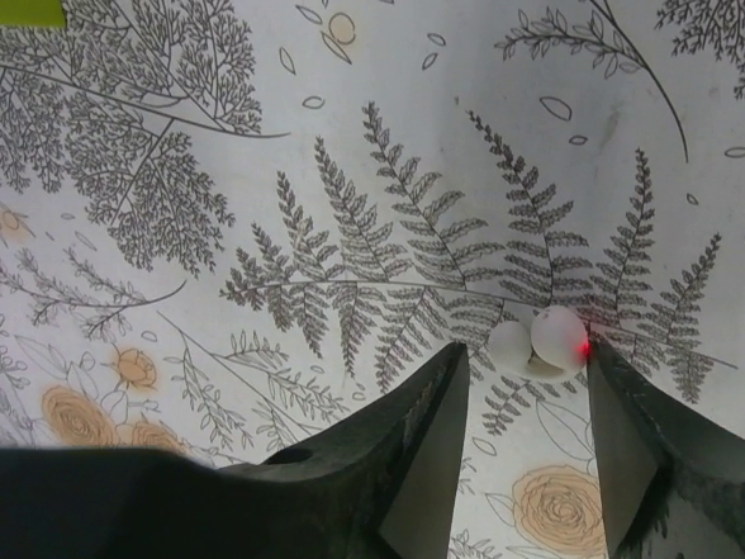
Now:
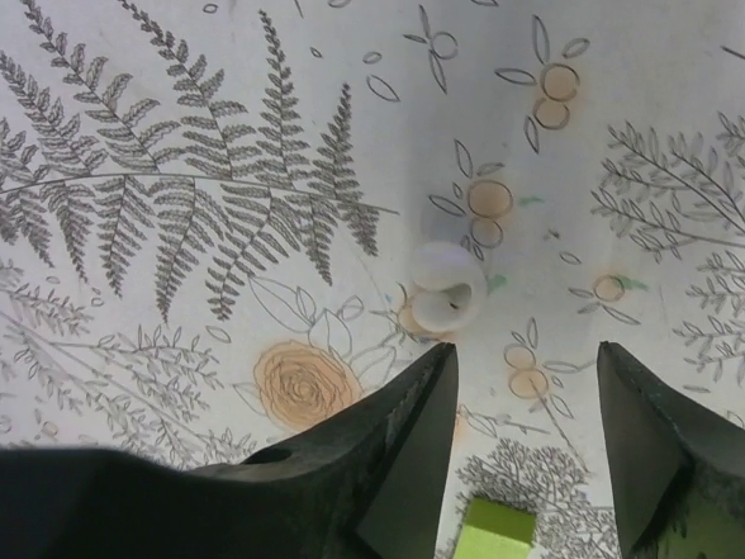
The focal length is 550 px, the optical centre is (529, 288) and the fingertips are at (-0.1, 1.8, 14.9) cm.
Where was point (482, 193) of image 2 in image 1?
out of view
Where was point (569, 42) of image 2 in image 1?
out of view
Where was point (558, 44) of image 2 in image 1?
out of view
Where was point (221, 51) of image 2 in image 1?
[576, 183]
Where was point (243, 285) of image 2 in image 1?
[528, 407]
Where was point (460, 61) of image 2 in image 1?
out of view
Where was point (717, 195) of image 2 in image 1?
out of view
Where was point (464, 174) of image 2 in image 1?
out of view
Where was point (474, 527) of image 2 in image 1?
out of view
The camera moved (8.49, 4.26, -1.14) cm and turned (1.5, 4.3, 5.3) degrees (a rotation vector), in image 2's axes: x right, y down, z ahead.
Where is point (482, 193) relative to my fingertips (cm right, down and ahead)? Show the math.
Match in image 1: out of view, so can't triangulate
Estimated depth ≈ 15.5 cm
Right of the camera = (x - centre x) × depth / focal length = (482 - 529) × 15.5 / 550 = -1.3 cm
Down from the camera = (y - centre y) × depth / focal length = (193 - 288) × 15.5 / 550 = -2.7 cm
Offset = (right, down, depth) - fingertips = (-1.3, -2.7, 15.5) - (-0.1, 1.8, 14.9) = (-1.2, -4.5, 0.6) cm
Is that point where the fingertips would close? no
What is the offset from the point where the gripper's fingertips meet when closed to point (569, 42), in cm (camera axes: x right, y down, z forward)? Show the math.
Match in image 1: out of view, so can't triangulate
Estimated depth ≈ 13.7 cm
Right of the camera = (x - centre x) × depth / focal length = (569 - 529) × 13.7 / 550 = 1.0 cm
Down from the camera = (y - centre y) × depth / focal length = (42 - 288) × 13.7 / 550 = -6.1 cm
Offset = (right, down, depth) - fingertips = (1.0, -6.1, 13.7) - (-0.1, 1.8, 14.9) = (1.1, -7.9, -1.2) cm
Is that point where the fingertips would close? no
